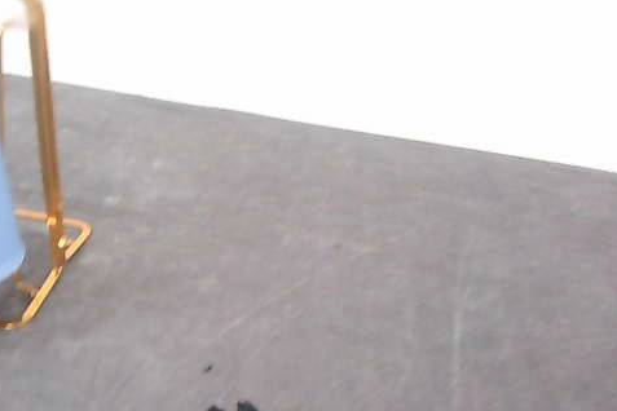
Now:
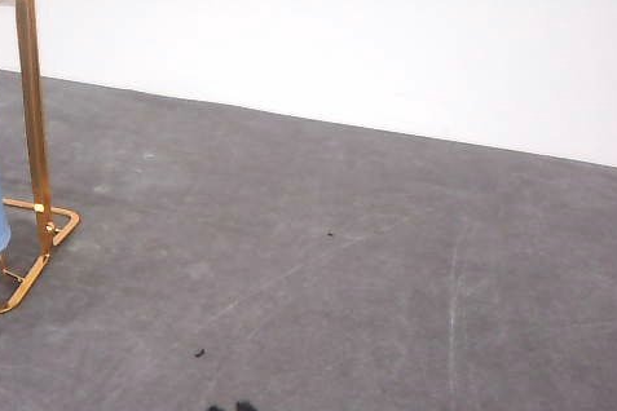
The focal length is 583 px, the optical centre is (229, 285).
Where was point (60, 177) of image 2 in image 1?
[71, 187]
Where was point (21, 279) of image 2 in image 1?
[34, 293]
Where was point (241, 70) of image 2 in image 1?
[250, 77]
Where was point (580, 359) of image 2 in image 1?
[583, 376]
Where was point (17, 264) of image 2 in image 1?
[30, 277]
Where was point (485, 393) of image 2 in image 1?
[488, 410]
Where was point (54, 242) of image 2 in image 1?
[67, 255]
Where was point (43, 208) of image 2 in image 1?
[55, 222]
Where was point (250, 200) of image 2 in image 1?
[258, 211]
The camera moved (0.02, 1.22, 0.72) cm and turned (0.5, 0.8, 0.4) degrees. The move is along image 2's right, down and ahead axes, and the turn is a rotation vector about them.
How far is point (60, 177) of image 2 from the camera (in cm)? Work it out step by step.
Same point in image 1: (71, 187)
Lens distortion: small
Corrected for the turn = (71, 187) rotated by (-0.5, -0.8, -0.4) degrees = (62, 193)
Shift in y = 193 − 177 = 16 px
Pixels from centre = 193 − 285 = -92 px
Depth = (focal length × move down − pixels from centre × move ahead) / shift = (583 × 1.22 − (-92) × 0.72) / 16 = (711.26 − (-66.24)) / 16 = 777.5 / 16 = 48.6 cm
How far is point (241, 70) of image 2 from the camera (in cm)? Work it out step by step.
Same point in image 1: (250, 77)
Lens distortion: small
Corrected for the turn = (250, 77) rotated by (-0.5, -0.8, -0.4) degrees = (240, 83)
Shift in y = 83 − 70 = 13 px
Pixels from centre = 83 − 285 = -202 px
Depth = (focal length × move down − pixels from centre × move ahead) / shift = (583 × 1.22 − (-202) × 0.72) / 13 = (711.26 − (-145.44)) / 13 = 856.7 / 13 = 65.9 cm
